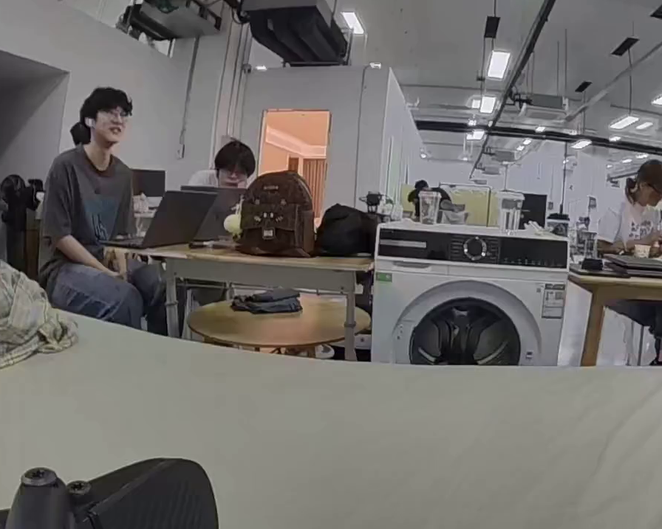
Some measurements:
<question>Please tell me the depth of the spot at column 155, row 27 as seen from the camera. No need to be exact. Tell me briefly.</question>
<answer>Estimated at 523 centimetres.</answer>
<question>Depth check: which is nearer the camera, the spot at column 152, row 67 or the spot at column 446, row 119? Tell me briefly.</question>
<answer>The spot at column 152, row 67.</answer>
<question>Which is the closer of the two, the spot at column 347, row 417 or the spot at column 536, row 91? Answer in a sentence.</question>
<answer>The nearer one is the spot at column 347, row 417.</answer>
<question>How far back from the lens is the spot at column 383, row 139? No need to be exact. Tell me briefly.</question>
<answer>606 centimetres or so.</answer>
<question>What's the z-distance of the spot at column 531, row 259 from the camera? No need to be exact. Tell me briefly.</question>
<answer>Roughly 111 centimetres from the viewpoint.</answer>
